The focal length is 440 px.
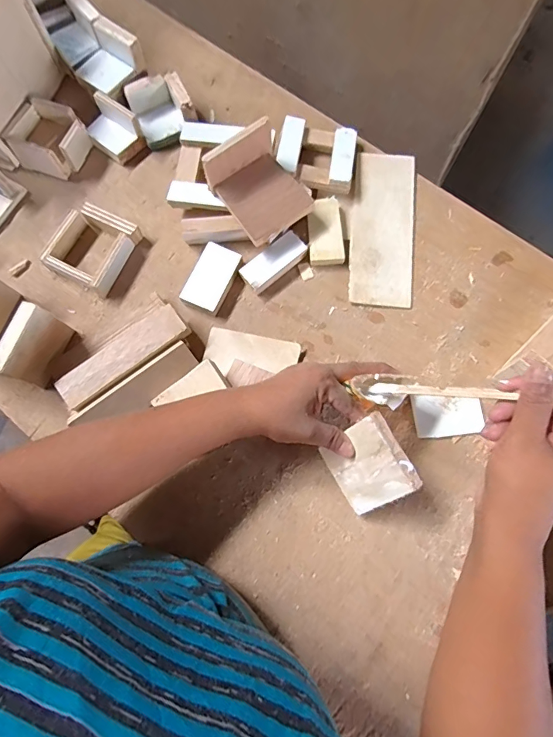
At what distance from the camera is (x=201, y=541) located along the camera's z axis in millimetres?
442

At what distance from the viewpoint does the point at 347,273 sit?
1.664ft

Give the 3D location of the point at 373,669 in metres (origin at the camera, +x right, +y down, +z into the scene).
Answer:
(0.090, 0.278, 0.407)

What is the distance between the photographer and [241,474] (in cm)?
45.6

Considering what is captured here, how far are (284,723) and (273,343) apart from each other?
332 millimetres

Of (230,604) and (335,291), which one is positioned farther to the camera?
(335,291)

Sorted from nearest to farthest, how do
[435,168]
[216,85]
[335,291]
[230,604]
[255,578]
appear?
[230,604], [255,578], [335,291], [216,85], [435,168]

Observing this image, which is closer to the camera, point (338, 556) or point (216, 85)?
point (338, 556)

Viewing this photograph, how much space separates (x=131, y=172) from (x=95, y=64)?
133mm

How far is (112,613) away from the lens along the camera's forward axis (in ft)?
0.865

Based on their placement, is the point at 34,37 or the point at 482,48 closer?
the point at 34,37

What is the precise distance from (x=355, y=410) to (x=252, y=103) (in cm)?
43.0

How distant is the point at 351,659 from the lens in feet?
1.346

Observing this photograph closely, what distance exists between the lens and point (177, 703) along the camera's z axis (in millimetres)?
231

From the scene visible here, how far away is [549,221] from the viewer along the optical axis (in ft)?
2.707

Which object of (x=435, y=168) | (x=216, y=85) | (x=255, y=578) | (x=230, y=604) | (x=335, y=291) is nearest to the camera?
(x=230, y=604)

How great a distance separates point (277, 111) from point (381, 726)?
68.4 cm

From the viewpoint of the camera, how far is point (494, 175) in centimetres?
81.1

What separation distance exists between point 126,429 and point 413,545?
0.296m

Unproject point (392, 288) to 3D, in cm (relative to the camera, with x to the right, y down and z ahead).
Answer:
(13.1, -9.1, 49.9)

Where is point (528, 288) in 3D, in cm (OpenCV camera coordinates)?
(28.4, -9.0, 49.6)

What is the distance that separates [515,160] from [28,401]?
0.848m

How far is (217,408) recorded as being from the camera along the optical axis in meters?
0.381
